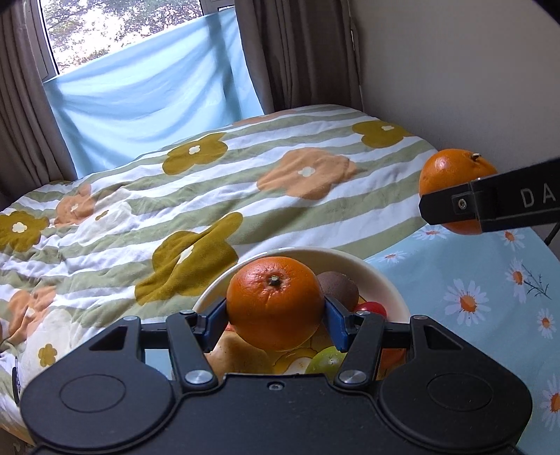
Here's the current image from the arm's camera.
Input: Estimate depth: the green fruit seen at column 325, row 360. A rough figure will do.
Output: around 16 centimeters
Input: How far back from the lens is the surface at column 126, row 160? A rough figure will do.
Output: around 125 centimeters
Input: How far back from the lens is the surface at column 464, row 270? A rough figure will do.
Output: around 24 centimeters
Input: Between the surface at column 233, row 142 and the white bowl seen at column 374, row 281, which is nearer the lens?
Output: the white bowl seen at column 374, row 281
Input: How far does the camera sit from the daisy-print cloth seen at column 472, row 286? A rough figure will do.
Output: around 23 centimeters
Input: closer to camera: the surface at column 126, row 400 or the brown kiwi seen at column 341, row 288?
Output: the surface at column 126, row 400
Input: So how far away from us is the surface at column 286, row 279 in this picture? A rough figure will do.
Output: around 13 centimeters
